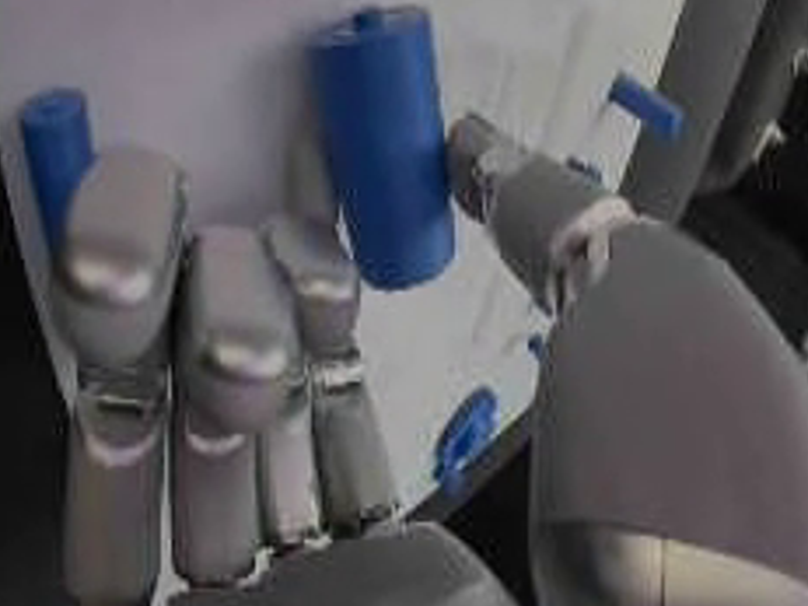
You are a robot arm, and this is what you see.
Of the upright blue cylinder and the smaller blue peg, the one nearer the lens is the smaller blue peg.
The upright blue cylinder is roughly 0.032m across.
